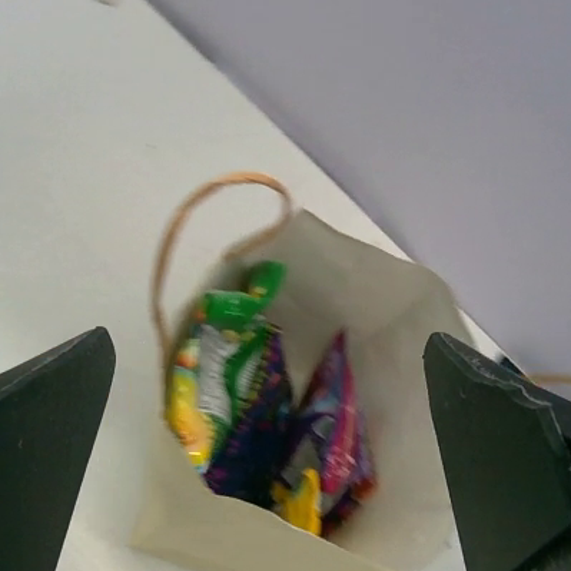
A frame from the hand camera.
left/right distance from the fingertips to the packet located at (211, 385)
left by 4.2 cm
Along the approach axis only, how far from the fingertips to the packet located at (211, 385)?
7.9 cm
